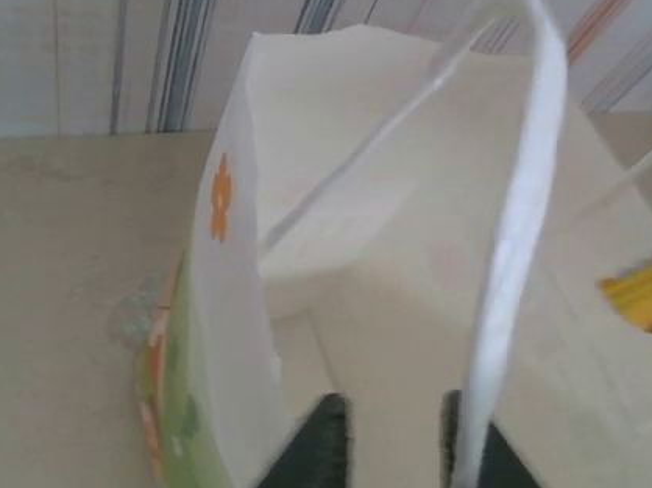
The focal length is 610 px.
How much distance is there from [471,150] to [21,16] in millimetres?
259

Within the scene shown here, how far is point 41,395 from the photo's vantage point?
1.185 ft

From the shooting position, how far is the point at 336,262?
335 mm

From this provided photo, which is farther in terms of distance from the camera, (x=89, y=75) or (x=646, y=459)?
(x=89, y=75)

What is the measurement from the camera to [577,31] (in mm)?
511

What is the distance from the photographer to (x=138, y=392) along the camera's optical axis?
0.38 m

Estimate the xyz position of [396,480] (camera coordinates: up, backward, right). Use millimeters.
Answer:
(-127, -329, 39)

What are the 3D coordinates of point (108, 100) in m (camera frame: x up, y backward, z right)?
(0.097, -0.421, -0.146)

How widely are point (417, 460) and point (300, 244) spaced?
12.7cm

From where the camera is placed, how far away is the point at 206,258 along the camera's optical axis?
0.553ft

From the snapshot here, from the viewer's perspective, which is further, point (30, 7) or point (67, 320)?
point (67, 320)

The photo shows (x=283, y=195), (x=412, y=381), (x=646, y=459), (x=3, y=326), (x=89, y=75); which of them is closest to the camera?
(x=646, y=459)

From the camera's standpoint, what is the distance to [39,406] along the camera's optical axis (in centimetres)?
35.8

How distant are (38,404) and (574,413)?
28.6 cm

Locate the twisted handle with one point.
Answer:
(520, 231)

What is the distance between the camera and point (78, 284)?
15.58 inches

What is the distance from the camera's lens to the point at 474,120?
24.5cm

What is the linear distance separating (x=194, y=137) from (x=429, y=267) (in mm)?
252
